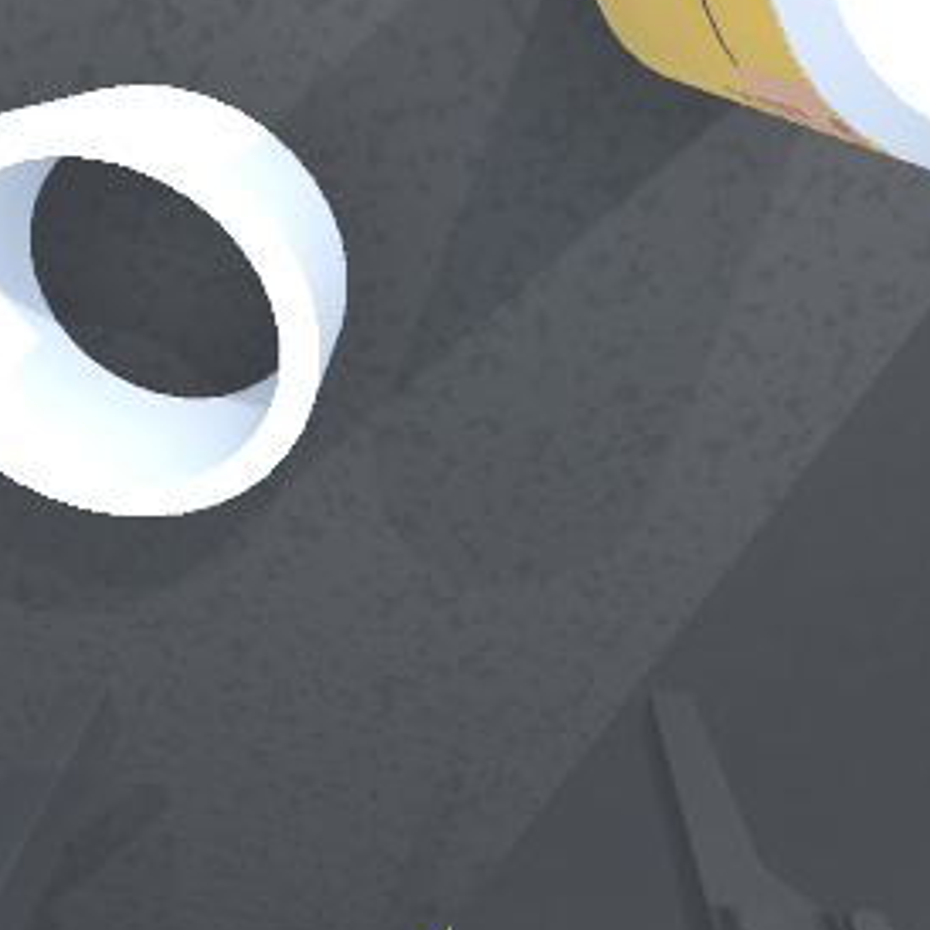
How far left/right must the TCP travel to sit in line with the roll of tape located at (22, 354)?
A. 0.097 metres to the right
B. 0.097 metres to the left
B
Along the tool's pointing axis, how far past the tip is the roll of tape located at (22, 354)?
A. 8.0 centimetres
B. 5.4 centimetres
A
